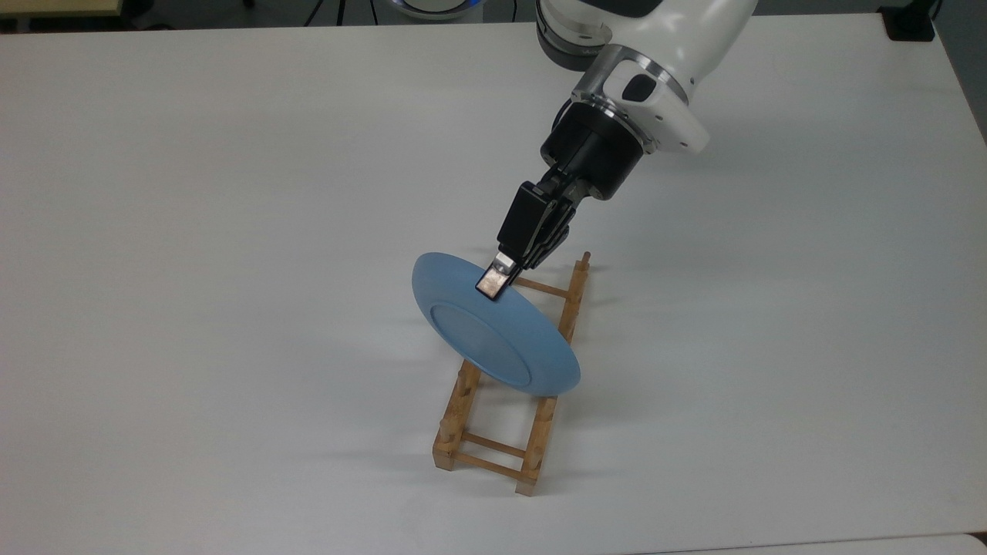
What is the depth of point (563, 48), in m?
0.658
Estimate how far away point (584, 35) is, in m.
0.613
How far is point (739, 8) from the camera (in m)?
0.561
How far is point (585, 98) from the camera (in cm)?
58.3
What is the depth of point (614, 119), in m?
0.559
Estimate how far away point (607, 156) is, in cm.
55.4
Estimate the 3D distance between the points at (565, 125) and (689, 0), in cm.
13.8
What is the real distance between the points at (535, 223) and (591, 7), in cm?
18.8
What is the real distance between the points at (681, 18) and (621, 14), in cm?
4.8
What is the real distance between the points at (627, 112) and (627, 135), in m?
0.024
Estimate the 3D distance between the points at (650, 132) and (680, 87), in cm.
4.4
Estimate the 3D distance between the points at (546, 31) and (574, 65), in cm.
4.8
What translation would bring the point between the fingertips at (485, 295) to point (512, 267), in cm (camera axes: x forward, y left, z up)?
-0.9, -2.3, 2.4
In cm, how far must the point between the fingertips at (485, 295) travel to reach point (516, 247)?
5.6
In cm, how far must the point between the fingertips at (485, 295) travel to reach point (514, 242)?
5.9
